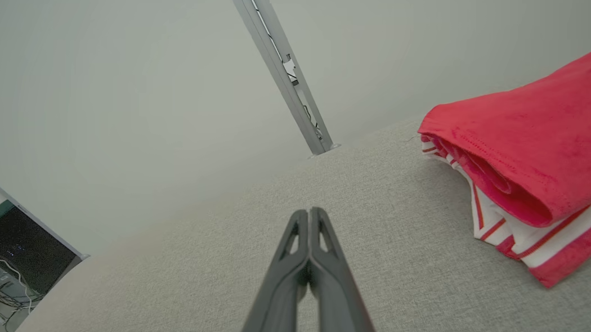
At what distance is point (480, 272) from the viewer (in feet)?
0.625

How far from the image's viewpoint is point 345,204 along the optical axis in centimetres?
32.2

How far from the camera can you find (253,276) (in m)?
0.290

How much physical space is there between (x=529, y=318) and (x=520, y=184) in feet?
0.276

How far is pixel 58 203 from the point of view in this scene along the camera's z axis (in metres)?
0.938

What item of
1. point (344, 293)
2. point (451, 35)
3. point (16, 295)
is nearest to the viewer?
point (344, 293)

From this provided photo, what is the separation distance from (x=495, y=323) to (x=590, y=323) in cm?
5.0

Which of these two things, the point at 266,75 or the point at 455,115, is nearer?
the point at 455,115

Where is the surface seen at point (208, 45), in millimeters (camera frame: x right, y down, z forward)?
(-209, -287, 694)

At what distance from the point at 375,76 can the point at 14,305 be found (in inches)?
82.13

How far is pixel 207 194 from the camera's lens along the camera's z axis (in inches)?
35.07

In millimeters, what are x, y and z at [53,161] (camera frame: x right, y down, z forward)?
(-747, -13, 862)

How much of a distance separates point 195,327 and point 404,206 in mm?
246

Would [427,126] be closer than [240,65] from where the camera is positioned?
Yes

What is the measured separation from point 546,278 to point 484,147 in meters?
0.094

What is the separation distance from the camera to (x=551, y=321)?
149 mm

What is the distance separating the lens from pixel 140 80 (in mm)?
739

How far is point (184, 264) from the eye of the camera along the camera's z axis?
37.2 cm

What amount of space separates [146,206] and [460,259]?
0.962 metres

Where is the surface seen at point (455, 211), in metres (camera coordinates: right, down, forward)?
(0.145, 0.041, 0.244)

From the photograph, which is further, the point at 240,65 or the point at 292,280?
the point at 240,65

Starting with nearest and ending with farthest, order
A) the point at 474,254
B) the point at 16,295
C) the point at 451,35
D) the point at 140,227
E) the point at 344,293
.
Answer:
the point at 344,293 < the point at 474,254 < the point at 451,35 < the point at 140,227 < the point at 16,295

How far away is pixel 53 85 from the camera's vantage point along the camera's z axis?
755 mm
